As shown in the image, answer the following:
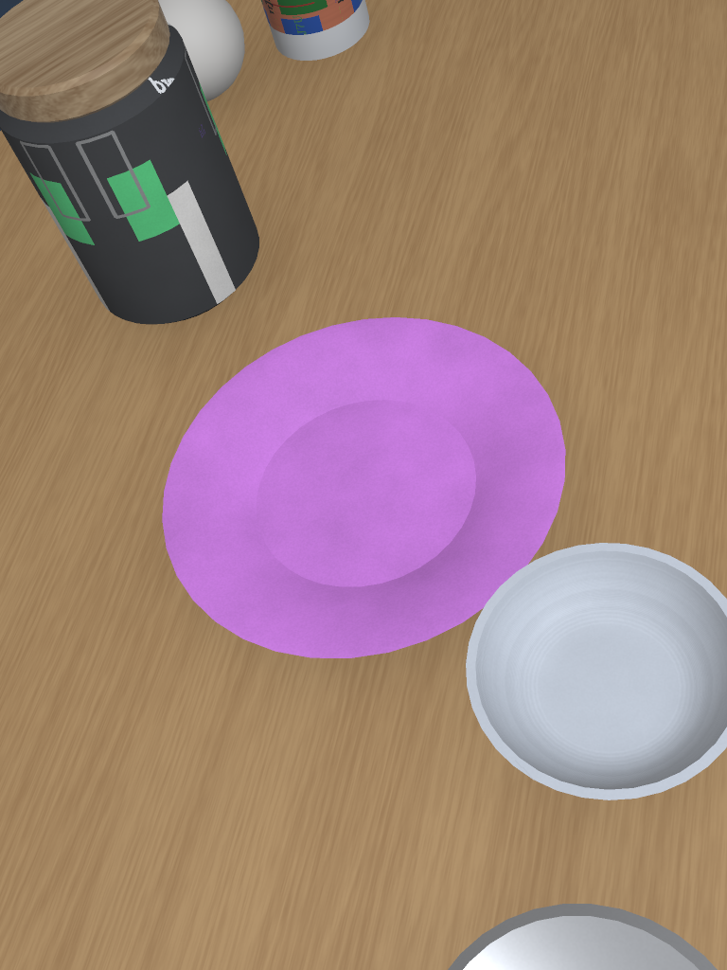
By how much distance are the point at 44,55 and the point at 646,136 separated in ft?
0.829

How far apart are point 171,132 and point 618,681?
254 mm

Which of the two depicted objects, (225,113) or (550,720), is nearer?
(550,720)

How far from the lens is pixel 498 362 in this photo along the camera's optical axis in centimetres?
42.0

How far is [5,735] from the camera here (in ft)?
1.286

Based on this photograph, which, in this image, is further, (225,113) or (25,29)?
(225,113)

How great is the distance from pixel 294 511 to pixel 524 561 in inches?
3.59

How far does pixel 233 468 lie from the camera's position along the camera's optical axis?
0.425 m

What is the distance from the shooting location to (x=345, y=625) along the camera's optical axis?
14.68 inches

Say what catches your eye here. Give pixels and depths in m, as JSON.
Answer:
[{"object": "plate", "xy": [363, 487], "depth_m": 0.414}, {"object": "bowl", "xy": [603, 671], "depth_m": 0.353}]

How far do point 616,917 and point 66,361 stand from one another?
12.88 inches

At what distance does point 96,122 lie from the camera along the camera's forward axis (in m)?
0.404

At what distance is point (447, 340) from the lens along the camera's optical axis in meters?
0.432

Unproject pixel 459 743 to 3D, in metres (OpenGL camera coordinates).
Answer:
(0.030, -0.081, -0.354)

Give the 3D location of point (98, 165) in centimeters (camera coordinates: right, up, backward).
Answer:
(-9.7, 11.7, -41.5)

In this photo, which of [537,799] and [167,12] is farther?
[167,12]

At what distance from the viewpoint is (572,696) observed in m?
0.351

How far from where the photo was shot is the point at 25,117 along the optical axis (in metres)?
0.406
